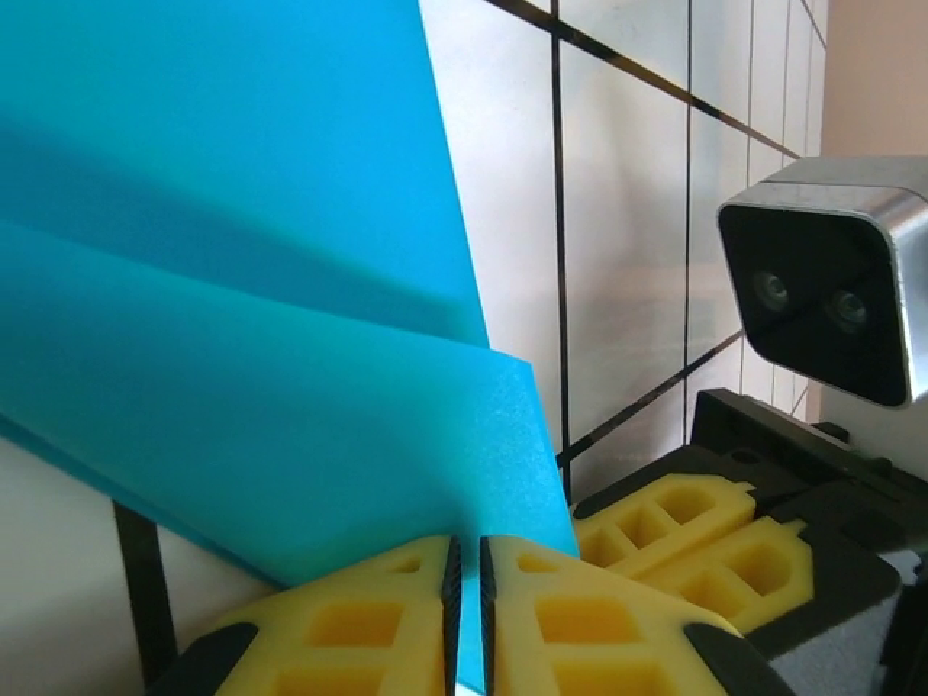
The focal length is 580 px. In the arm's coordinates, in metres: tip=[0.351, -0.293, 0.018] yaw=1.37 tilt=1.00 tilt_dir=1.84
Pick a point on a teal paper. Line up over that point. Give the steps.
Teal paper: pixel (263, 290)
Going straight down, the gripper lands at: (466, 559)
Error right in the image ≈ -0.030 m
Error up in the image ≈ 0.044 m
Image right, in the arm's axes = (cos(yaw), sin(yaw)) = (cos(1.37), sin(1.37)) = (0.199, 0.980)
Image up, in the arm's axes = (-sin(yaw), cos(yaw)) = (-0.980, 0.199)
Move = error right * image right + error up * image up = -0.030 * (0.199, 0.980) + 0.044 * (-0.980, 0.199) = (-0.049, -0.021) m
New position = tip + move = (0.351, -0.293) + (-0.049, -0.021) = (0.302, -0.314) m
Distance to move = sqrt((-0.049)^2 + (-0.021)^2) = 0.053 m
Lined up already (within 0.02 m)? 0.053 >= 0.02, so no
